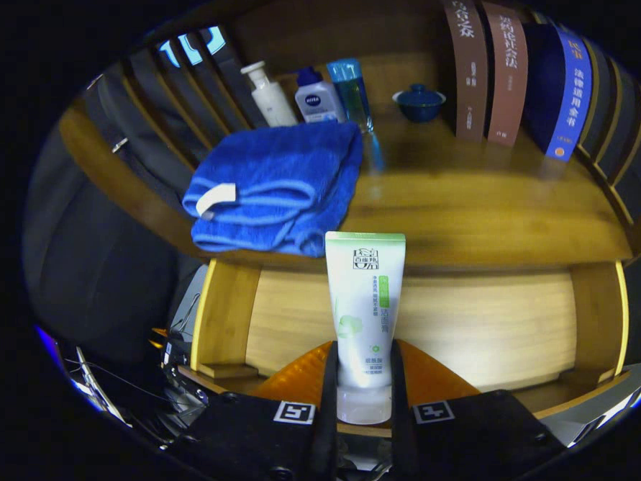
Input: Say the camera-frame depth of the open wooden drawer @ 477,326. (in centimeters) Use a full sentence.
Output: The distance between the lens and the open wooden drawer @ 477,326 is 22.9 cm.
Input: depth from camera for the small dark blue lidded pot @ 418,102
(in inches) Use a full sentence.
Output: The depth of the small dark blue lidded pot @ 418,102 is 9.9 in.
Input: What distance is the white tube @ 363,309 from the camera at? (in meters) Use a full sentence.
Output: In this image, the depth of the white tube @ 363,309 is roughly 0.115 m.
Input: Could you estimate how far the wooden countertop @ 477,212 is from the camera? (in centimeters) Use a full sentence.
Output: From the viewpoint of this photo, the wooden countertop @ 477,212 is 19.1 cm away.
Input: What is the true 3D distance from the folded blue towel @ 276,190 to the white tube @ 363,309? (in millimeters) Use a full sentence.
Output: distance from the folded blue towel @ 276,190 to the white tube @ 363,309 is roughly 150 mm
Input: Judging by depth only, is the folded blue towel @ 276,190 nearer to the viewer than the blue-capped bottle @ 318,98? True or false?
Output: true
